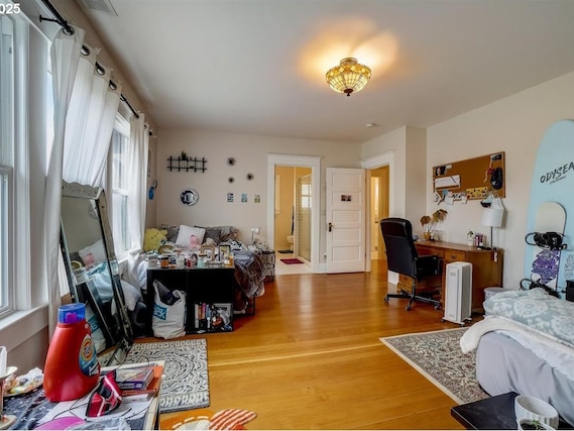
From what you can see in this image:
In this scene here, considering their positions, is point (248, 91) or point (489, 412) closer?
point (489, 412)

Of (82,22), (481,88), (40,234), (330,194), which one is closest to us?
(40,234)

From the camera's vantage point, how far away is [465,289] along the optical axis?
9.93 ft

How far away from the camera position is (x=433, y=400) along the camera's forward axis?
178cm

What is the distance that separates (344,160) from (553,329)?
15.2 ft

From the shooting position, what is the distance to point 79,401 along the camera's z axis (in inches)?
38.0

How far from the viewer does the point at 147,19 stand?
6.84 feet

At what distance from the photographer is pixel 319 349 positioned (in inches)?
97.1

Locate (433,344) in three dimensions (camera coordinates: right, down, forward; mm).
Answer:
(1316, 1158, 2514)

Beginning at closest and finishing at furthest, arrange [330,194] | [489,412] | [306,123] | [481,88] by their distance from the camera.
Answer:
[489,412], [481,88], [306,123], [330,194]

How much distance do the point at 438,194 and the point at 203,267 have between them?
12.0 ft

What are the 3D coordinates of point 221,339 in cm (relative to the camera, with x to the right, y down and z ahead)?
(-61, 116, 269)

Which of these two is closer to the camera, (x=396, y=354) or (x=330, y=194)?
(x=396, y=354)

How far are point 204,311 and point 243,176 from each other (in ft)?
9.49

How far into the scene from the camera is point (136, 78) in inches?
120

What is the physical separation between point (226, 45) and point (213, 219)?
319 cm

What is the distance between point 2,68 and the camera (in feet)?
4.50

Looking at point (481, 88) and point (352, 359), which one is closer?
point (352, 359)

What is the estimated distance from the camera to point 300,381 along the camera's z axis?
2010 millimetres

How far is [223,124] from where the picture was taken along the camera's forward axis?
4.65 metres

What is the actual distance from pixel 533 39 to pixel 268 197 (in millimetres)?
4006

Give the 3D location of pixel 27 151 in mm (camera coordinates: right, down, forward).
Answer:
(-1274, -313, 1450)

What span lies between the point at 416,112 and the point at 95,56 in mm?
3640
